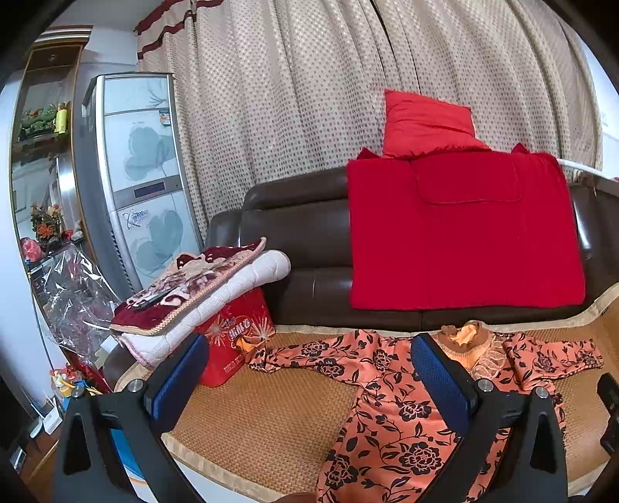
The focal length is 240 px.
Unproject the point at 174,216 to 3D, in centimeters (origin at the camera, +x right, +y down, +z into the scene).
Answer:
(-71.1, -26.6, 110.0)

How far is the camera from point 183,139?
1.064m

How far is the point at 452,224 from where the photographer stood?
2.020 ft

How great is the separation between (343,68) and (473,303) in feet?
3.415

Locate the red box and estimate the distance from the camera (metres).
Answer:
[236, 341], 0.595 metres

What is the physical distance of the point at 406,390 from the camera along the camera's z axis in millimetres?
426

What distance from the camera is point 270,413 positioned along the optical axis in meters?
0.436

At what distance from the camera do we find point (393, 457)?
0.288 m

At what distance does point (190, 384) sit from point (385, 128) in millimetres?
1000

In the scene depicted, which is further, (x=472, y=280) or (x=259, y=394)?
(x=472, y=280)

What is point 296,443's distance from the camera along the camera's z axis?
1.169 feet

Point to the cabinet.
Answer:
[147, 170]

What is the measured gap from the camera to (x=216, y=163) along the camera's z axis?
43.69 inches

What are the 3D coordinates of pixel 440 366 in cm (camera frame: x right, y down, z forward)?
(5.5, 4.2, 8.2)

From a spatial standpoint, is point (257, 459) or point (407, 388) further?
point (407, 388)

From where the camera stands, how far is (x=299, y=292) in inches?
30.23

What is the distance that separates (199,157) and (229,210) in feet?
1.222

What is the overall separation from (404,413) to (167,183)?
1.351 metres

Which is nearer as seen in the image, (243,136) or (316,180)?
(316,180)
